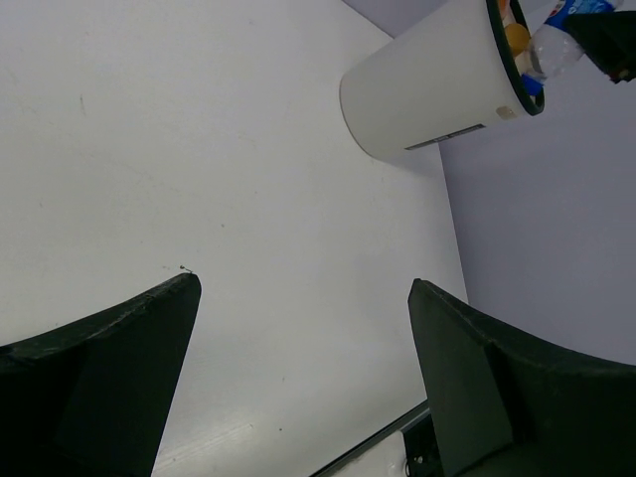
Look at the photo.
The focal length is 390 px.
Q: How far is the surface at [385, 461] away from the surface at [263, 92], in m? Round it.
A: approximately 0.51 m
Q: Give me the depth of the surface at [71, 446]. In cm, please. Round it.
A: approximately 8 cm
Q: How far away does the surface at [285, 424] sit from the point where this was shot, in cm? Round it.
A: approximately 41 cm
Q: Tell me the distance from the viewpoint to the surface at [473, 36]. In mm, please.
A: approximately 453 mm
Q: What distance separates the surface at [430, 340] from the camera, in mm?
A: approximately 121 mm
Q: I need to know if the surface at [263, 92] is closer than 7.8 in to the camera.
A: no
